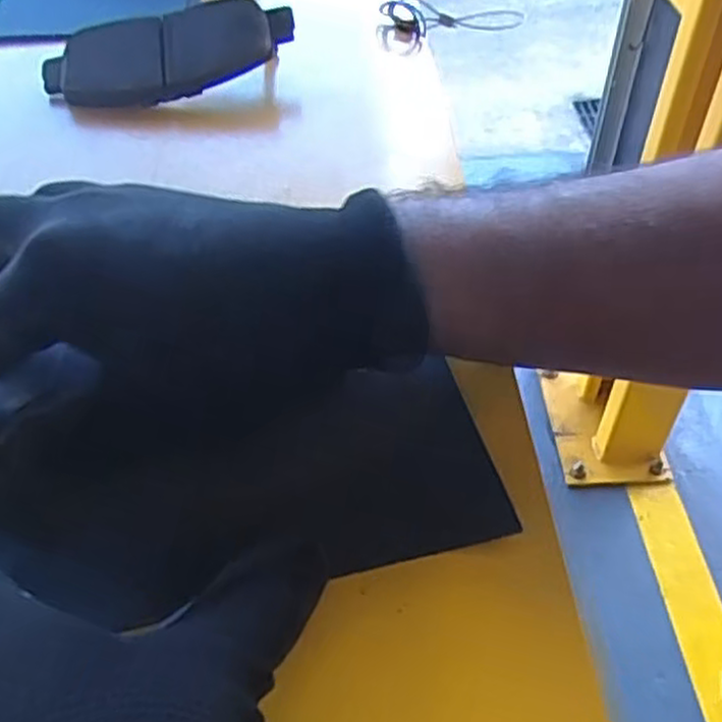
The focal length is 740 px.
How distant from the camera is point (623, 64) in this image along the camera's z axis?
204.8cm

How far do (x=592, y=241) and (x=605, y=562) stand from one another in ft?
4.431

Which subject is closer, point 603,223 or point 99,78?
point 603,223

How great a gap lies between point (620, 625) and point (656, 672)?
0.312ft

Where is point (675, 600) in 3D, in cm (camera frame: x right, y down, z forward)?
(60.2, 45.8, 142.5)

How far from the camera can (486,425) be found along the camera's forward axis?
0.828 feet

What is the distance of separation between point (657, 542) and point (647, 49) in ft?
4.278

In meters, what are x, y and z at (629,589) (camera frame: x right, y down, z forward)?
(0.514, 0.436, 1.423)

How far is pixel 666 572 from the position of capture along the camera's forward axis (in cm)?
144.9

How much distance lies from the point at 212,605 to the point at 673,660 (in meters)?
1.399

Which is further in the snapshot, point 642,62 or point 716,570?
point 642,62

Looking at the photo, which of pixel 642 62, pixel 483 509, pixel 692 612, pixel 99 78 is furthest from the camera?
pixel 642 62

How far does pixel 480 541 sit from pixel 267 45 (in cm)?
30.9

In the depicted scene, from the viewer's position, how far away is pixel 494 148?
264.4 centimetres

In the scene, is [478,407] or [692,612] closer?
[478,407]

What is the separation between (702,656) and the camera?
4.459ft

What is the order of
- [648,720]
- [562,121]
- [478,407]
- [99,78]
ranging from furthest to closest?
1. [562,121]
2. [648,720]
3. [99,78]
4. [478,407]

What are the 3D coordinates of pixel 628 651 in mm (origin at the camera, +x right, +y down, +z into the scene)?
(487, 528, 1352)

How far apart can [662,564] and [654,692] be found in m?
0.251

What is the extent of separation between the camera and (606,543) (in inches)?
57.61

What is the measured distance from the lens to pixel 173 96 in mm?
412

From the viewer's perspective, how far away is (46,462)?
218 mm

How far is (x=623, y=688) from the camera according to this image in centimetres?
130.8
